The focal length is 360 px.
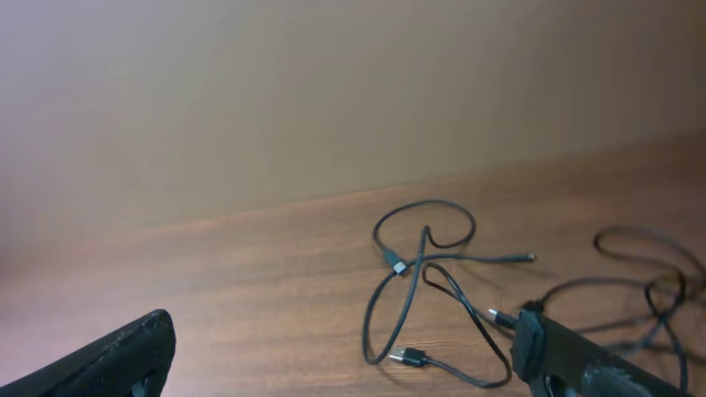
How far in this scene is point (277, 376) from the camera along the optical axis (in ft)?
1.049

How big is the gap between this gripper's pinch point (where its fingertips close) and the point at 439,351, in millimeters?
245

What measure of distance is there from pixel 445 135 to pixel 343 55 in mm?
204

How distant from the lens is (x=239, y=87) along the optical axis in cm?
57.5

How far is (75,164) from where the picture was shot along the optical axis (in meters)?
0.665

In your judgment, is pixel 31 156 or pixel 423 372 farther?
pixel 31 156

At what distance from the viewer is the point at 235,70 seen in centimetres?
56.3

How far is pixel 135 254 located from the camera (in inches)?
24.39

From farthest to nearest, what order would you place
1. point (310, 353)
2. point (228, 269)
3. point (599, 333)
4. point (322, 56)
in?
point (322, 56), point (228, 269), point (310, 353), point (599, 333)

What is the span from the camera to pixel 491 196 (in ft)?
1.702

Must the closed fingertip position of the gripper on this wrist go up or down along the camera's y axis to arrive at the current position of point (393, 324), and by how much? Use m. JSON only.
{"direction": "down", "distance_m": 0.088}

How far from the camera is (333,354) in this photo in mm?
327

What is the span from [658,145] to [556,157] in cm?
14.1

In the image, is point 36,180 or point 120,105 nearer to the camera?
point 120,105

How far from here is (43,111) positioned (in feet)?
2.039

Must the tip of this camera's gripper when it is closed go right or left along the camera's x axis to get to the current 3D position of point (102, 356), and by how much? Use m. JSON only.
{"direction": "left", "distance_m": 0.047}

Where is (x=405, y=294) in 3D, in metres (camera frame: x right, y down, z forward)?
(0.059, 0.103, 0.377)

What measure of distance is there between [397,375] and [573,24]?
0.518 m

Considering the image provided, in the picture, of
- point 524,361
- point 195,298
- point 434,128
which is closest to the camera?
point 524,361

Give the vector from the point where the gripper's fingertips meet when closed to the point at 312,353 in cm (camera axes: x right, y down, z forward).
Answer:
(-3.4, 11.1, 23.9)

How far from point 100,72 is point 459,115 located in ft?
1.929

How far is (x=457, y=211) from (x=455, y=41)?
9.75 inches

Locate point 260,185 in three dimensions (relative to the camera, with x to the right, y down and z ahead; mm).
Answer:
(-161, -21, 652)

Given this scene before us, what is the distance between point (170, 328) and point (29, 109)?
29.99 inches

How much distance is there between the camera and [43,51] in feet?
1.881

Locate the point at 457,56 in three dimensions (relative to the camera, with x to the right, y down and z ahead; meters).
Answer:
(0.160, -0.209, 0.529)

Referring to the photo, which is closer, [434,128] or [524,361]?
[524,361]
